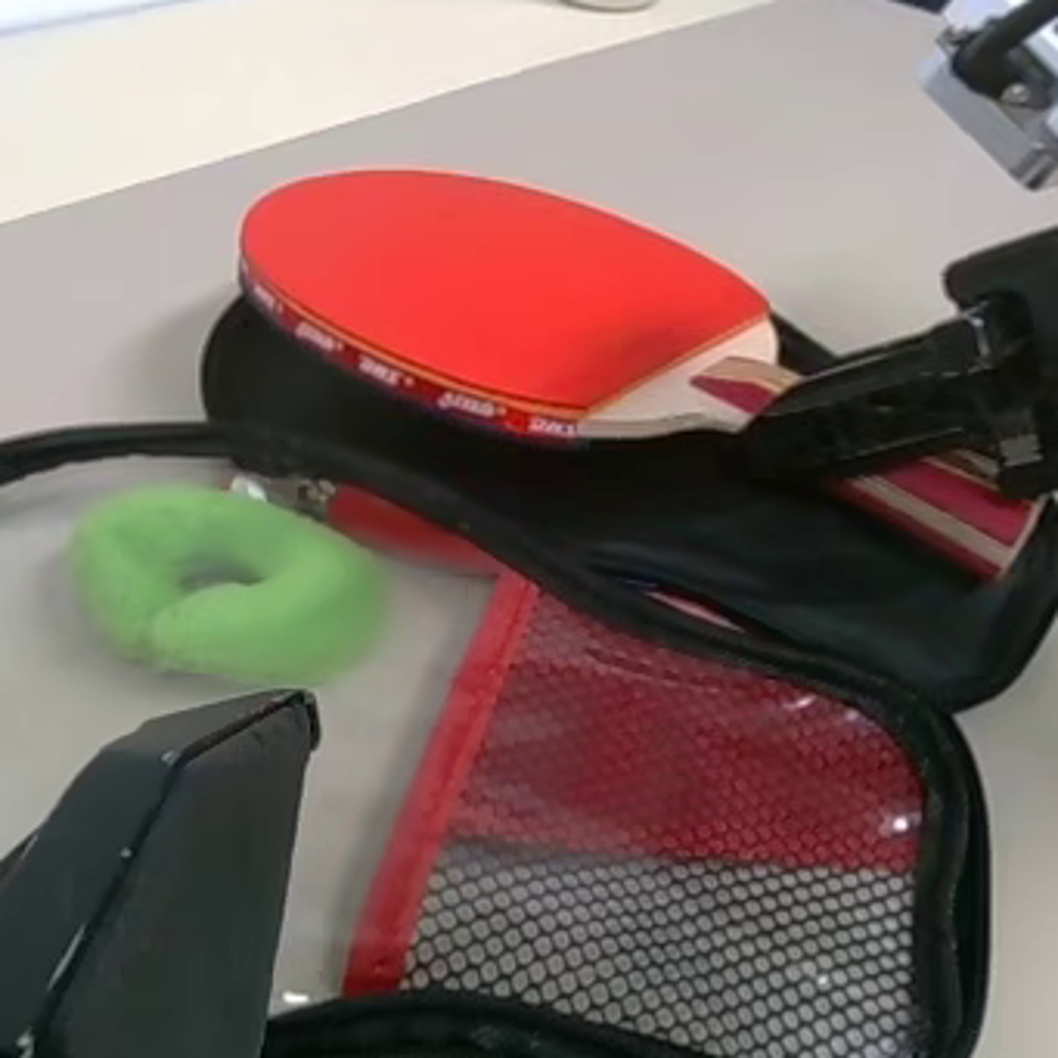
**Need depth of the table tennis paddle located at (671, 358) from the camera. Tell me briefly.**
35.9 cm or so.

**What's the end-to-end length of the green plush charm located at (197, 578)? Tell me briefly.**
My estimate is 7.4 cm.

